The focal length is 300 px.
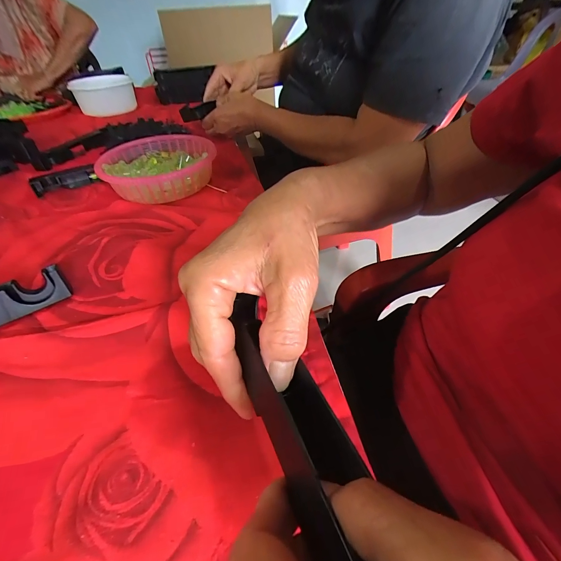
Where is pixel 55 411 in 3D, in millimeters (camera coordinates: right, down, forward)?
(-159, 93, 211)

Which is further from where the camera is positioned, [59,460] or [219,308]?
[59,460]

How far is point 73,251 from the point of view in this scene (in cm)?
34.7

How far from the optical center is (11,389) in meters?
0.23

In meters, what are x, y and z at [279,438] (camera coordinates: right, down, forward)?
(0.000, 0.077, 0.145)

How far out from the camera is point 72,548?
154 millimetres

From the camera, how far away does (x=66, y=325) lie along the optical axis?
0.874 ft

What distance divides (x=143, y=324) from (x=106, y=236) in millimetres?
166

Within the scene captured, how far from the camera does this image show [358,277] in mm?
331

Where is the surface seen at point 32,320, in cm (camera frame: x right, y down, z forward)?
(-22.4, 3.6, 26.9)

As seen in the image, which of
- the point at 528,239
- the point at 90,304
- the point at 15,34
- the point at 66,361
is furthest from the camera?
the point at 15,34

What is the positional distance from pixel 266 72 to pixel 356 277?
1.795 ft

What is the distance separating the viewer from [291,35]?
1634 mm

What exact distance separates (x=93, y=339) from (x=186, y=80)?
33.62 inches

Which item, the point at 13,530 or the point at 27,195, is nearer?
the point at 13,530

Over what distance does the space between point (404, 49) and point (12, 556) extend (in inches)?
23.09

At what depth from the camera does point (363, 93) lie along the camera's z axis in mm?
458

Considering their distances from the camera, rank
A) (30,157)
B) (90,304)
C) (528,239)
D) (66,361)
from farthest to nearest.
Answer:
(30,157) > (90,304) > (66,361) > (528,239)

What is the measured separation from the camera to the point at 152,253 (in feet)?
1.10

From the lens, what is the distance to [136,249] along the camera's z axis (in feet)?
1.11

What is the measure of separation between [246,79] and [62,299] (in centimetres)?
57.3

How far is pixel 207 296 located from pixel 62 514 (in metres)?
0.15

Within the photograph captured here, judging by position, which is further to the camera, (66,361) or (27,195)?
(27,195)
